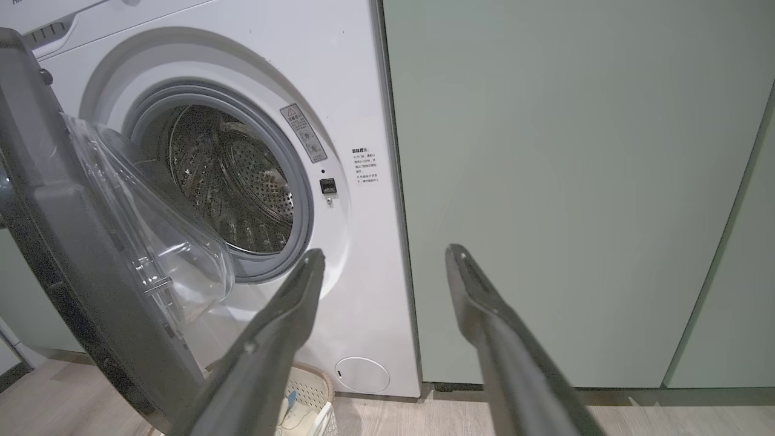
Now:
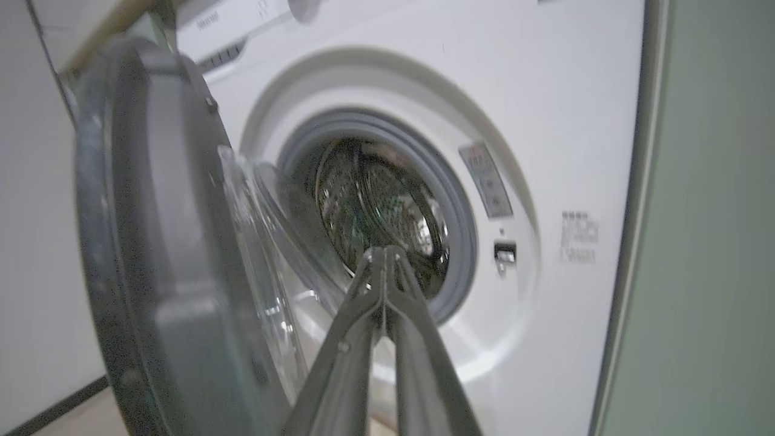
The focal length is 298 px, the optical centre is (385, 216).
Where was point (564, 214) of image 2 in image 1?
[353, 150]
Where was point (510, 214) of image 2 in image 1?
[325, 157]
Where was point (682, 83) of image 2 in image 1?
[397, 56]
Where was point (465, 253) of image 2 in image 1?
[302, 192]
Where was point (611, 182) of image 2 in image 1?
[374, 124]
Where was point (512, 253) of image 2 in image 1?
[333, 188]
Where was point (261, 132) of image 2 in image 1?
[100, 107]
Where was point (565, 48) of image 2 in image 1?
[328, 33]
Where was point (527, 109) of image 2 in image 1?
[314, 76]
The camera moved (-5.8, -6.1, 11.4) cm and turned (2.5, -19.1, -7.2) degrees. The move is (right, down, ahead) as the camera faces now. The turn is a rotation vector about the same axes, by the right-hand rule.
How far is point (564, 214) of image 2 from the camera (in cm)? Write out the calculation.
Same point in image 1: (353, 150)
Lens distortion: small
With the camera's turn undone = (353, 150) rotated by (-2.5, 19.1, 7.2) degrees = (461, 165)
Parallax in x = 461 - 564 = -103 px
Pixels from centre = 461 - 385 = 76 px
Depth = (focal length * move right - pixels from centre * move ahead) / parallax = (298 * (-5.8) - 76 * 11.4) / (-103) = (-1728.4 - 866.4) / (-103) = -2594.8 / (-103) = 25.2 cm
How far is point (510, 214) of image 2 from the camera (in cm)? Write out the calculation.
Same point in image 1: (325, 157)
Lens distortion: small
With the camera's turn undone = (325, 157) rotated by (-2.5, 19.1, 7.2) degrees = (432, 170)
Parallax in x = 432 - 510 = -78 px
Pixels from centre = 432 - 385 = 47 px
Depth = (focal length * move right - pixels from centre * move ahead) / parallax = (298 * (-5.8) - 47 * 11.4) / (-78) = (-1728.4 - 535.8) / (-78) = -2264.2 / (-78) = 29.0 cm
